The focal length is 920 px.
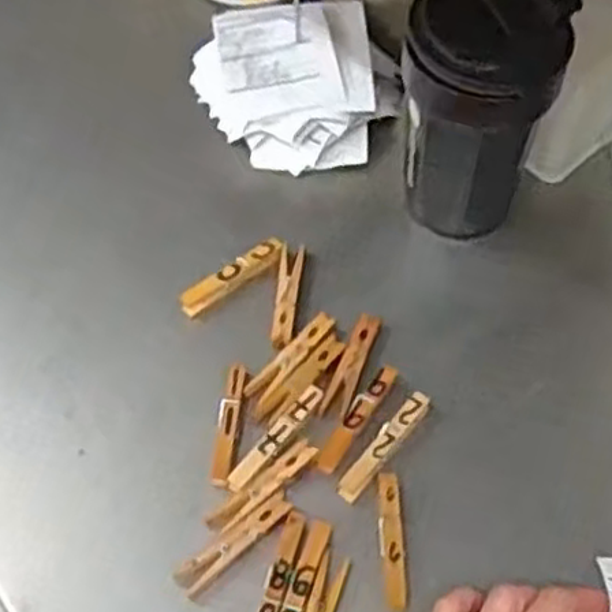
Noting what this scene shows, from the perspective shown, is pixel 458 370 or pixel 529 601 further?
pixel 458 370

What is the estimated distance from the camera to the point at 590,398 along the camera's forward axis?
0.52 meters

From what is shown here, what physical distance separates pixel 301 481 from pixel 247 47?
1.001 ft

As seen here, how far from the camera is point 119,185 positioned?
0.62 meters

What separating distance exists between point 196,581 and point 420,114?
0.29 metres

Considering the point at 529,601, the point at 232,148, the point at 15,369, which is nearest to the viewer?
the point at 529,601

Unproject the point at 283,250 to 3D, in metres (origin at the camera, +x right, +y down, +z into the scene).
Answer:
(-0.014, -0.035, 0.577)

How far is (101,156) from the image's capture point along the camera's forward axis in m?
0.63

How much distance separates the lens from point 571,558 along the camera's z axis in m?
0.48

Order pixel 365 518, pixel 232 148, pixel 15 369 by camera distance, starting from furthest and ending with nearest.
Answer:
pixel 232 148, pixel 15 369, pixel 365 518

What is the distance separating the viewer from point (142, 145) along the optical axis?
2.085 feet

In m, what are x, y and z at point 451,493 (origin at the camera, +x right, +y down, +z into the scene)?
(0.078, 0.101, 0.489)

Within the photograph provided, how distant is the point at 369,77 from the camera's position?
2.010ft

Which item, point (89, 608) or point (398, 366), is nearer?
point (89, 608)

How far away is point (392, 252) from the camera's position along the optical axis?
59.7 centimetres

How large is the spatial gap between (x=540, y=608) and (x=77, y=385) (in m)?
0.29

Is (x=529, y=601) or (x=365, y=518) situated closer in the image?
(x=529, y=601)

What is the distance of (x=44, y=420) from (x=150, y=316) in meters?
0.09

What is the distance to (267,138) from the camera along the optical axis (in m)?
0.63

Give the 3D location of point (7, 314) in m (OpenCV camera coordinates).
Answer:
(-0.185, 0.006, 0.576)

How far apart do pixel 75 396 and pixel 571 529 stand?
29.1 cm

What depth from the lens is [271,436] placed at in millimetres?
508

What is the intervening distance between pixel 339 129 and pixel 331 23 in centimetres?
8.3
